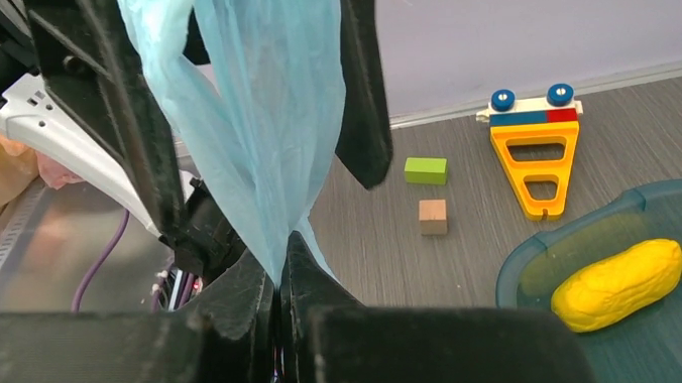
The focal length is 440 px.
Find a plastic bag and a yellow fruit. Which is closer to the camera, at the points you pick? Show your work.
Plastic bag: at (258, 129), depth ≈ 10.8 cm
Yellow fruit: at (628, 280), depth ≈ 37.2 cm
Compare the depths: 10.8 < 37.2
Answer: plastic bag
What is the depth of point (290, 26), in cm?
10.7
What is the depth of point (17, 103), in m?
0.400
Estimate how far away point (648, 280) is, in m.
0.372
